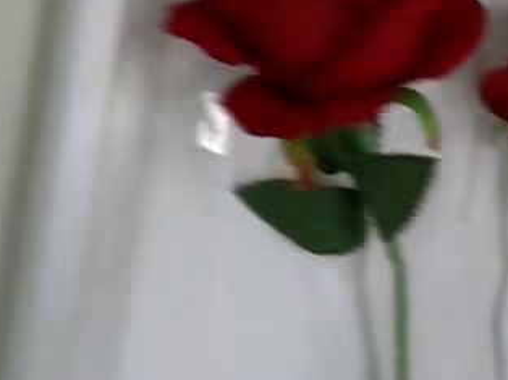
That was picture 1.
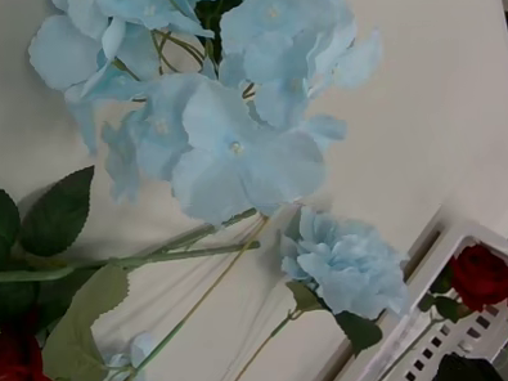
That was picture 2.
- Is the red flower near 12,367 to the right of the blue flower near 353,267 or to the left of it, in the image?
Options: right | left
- left
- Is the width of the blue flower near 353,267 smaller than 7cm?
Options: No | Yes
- No
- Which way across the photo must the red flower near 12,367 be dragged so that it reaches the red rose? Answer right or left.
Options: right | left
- right
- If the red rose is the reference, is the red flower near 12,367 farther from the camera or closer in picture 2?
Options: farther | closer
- closer
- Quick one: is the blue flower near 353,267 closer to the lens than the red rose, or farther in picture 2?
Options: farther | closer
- closer
